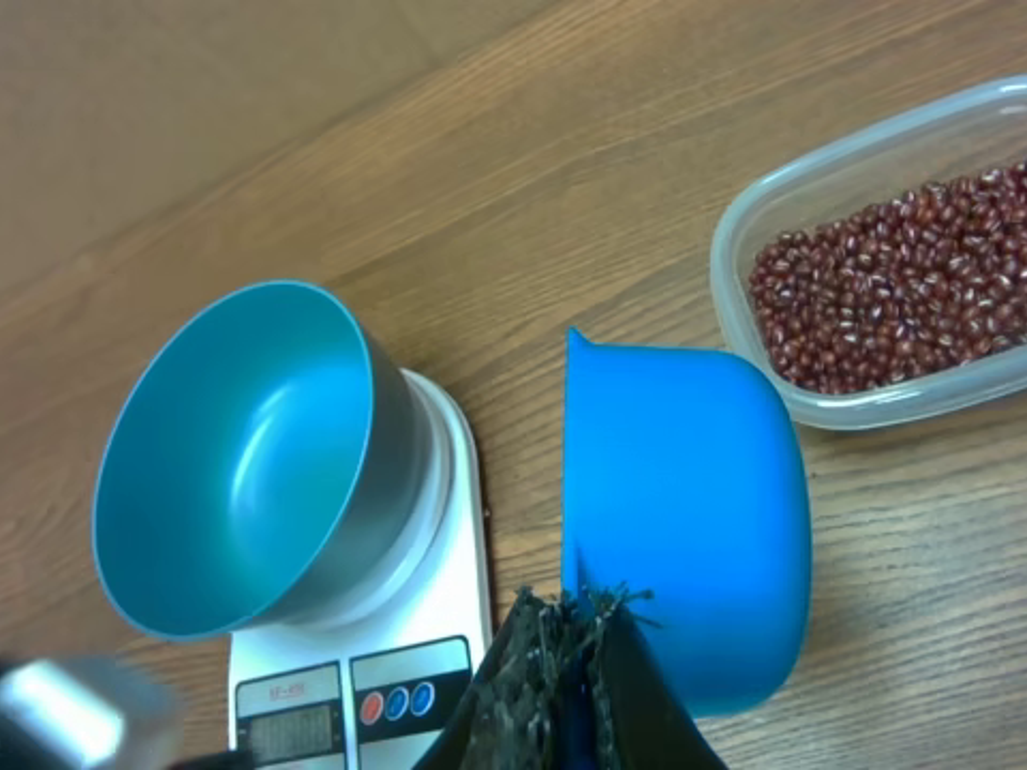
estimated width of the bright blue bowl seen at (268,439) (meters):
0.165
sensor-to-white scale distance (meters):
0.337
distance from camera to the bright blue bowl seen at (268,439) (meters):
0.387
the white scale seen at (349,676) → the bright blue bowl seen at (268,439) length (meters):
0.137
